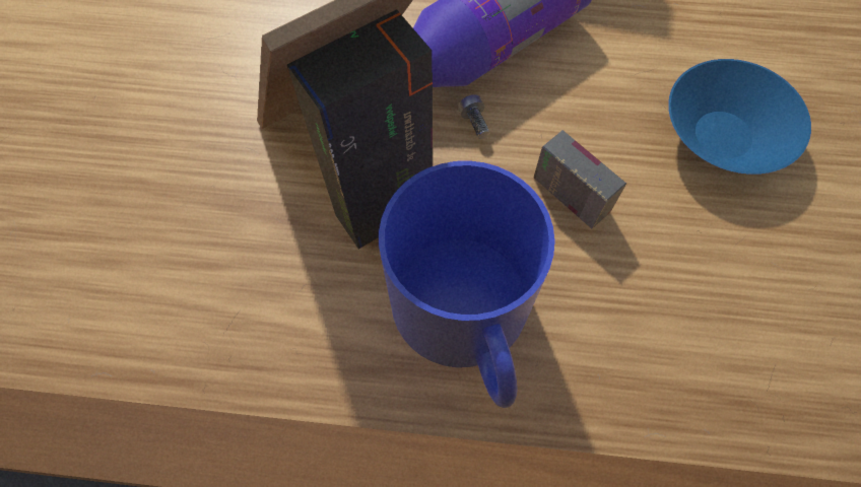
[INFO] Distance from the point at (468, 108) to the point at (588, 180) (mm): 111
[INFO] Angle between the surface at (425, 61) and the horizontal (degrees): 90
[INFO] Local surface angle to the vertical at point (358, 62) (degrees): 90
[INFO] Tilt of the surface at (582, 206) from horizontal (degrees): 90
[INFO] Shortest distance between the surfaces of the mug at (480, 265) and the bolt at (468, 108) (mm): 79
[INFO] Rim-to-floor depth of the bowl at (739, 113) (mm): 26
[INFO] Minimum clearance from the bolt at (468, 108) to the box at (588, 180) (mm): 45
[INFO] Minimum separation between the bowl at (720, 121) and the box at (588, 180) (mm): 62
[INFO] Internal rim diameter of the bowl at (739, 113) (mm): 96
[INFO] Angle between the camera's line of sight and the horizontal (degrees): 66
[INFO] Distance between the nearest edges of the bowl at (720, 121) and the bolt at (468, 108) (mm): 127
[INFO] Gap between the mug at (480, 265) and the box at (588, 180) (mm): 58
